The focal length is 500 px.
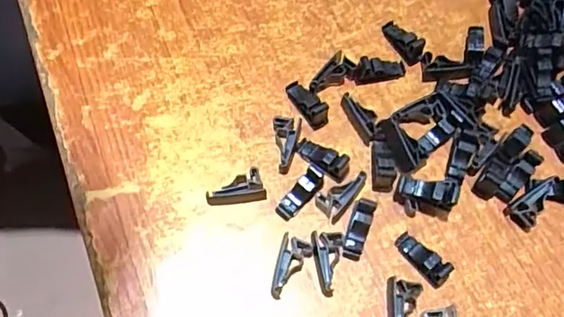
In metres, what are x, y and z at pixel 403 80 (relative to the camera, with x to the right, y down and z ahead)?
(0.072, -0.046, 0.298)

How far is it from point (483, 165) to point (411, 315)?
0.300ft

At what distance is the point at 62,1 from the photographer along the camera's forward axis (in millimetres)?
305

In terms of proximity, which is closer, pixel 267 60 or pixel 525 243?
pixel 525 243

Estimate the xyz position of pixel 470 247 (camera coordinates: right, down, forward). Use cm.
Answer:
(9.9, 4.7, 26.3)

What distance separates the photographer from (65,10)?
303 mm

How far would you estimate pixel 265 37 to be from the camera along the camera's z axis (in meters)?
0.30

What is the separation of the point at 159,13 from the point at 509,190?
22.6 cm

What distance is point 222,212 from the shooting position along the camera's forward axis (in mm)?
261

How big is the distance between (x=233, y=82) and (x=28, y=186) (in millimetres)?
708

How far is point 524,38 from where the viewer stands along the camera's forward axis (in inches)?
11.93

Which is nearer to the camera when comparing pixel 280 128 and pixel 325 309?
pixel 325 309

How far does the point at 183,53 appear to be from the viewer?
29.8 cm

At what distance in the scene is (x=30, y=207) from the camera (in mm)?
869

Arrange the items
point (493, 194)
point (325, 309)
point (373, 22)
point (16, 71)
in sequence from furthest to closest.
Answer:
point (16, 71), point (373, 22), point (493, 194), point (325, 309)

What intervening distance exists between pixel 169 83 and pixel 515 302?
0.717 ft

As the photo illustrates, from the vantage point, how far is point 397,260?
0.846 feet

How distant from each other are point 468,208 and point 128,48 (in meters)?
0.21

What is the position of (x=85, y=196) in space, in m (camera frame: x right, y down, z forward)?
(-0.102, 0.020, 0.260)

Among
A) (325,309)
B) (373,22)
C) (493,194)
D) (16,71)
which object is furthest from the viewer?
(16,71)

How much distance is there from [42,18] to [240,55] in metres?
0.12

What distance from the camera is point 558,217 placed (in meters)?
0.27

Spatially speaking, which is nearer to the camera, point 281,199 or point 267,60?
point 281,199
